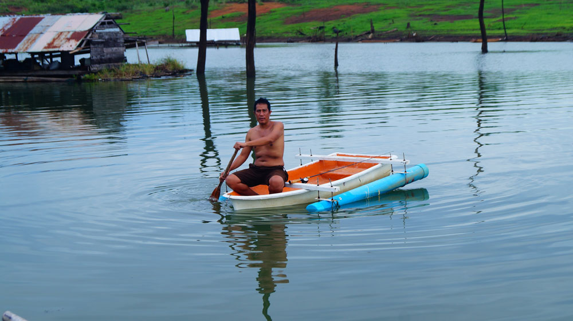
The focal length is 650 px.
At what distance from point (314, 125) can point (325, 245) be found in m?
9.73

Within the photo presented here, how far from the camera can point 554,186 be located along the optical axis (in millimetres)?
10188

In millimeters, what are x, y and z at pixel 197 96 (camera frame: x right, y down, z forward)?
(-3548, -2572, 26219)

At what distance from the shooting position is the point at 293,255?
24.7ft

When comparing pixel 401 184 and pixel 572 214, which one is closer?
pixel 572 214

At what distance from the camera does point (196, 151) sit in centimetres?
1430

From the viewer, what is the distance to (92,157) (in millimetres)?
13953

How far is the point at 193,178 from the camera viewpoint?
38.1 feet

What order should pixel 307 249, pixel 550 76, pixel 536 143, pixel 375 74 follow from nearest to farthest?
pixel 307 249, pixel 536 143, pixel 550 76, pixel 375 74

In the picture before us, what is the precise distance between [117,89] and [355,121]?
16301 millimetres

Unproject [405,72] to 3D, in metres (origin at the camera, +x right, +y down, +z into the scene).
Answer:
(6.46, -4.77, 35.56)

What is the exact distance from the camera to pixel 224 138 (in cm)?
1591

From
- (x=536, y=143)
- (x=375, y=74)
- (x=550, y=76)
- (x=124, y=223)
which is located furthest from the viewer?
(x=375, y=74)

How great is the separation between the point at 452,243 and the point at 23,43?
34.2 metres

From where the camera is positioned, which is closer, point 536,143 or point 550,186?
point 550,186

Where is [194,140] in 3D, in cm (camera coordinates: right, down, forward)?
(-222, -48, 1579)

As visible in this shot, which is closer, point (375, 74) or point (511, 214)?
point (511, 214)

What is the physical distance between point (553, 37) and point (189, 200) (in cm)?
5948

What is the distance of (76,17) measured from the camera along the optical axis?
38.5 meters

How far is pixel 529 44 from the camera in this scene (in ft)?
192

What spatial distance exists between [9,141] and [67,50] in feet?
65.4

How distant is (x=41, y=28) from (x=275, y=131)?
32.1 metres

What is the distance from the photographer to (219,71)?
138 feet
